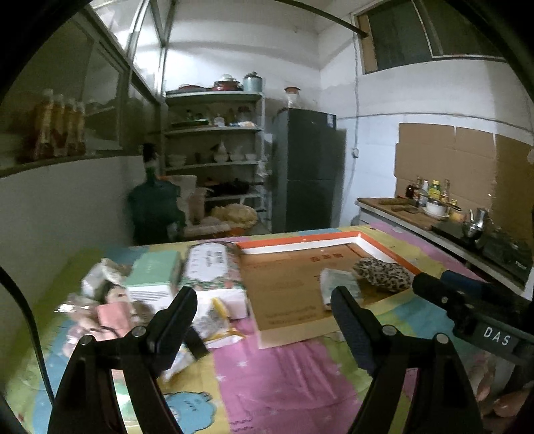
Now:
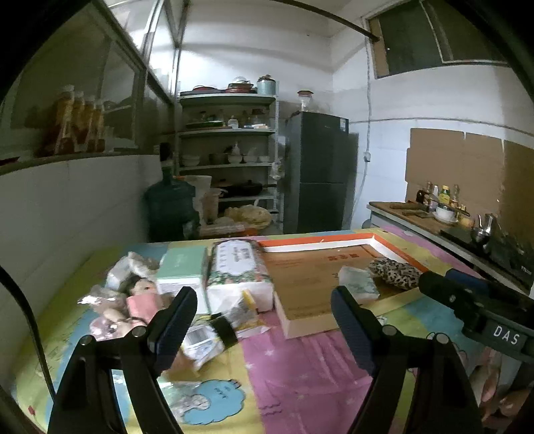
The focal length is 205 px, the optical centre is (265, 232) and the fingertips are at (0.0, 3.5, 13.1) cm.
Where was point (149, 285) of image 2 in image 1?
[122, 293]
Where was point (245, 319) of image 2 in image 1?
[215, 330]
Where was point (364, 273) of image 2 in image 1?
[348, 275]
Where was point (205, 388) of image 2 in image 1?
[175, 400]
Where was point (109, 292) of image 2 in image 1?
[84, 300]
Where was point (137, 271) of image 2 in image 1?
[110, 278]
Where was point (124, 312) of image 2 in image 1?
[97, 321]
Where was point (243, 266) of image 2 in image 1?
[214, 271]
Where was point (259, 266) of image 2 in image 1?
[232, 272]
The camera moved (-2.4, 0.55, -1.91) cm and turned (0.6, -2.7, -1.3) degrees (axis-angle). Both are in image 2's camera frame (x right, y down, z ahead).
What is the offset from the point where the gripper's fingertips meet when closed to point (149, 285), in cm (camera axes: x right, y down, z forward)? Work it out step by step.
In image 1: (122, 293)
Lens distortion: too large to triangulate
Estimated depth ≈ 25.9 cm
Right of the camera ≈ -16.9 cm
Down from the camera ≈ 7.8 cm
Offset = (right, down, depth) - fingertips = (-16.9, 7.8, 25.9) - (0.0, 3.5, 13.1) = (-16.9, 4.3, 12.8) cm
Between the fingers? no
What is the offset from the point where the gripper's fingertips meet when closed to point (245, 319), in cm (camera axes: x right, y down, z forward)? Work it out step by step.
In image 1: (215, 330)
Lens distortion: too large to triangulate
Estimated depth ≈ 22.0 cm
Right of the camera ≈ -2.2 cm
Down from the camera ≈ 10.0 cm
Offset = (right, down, depth) - fingertips = (-2.2, 10.0, 22.0) - (0.0, 3.5, 13.1) = (-2.2, 6.5, 8.9) cm
Between the fingers? no
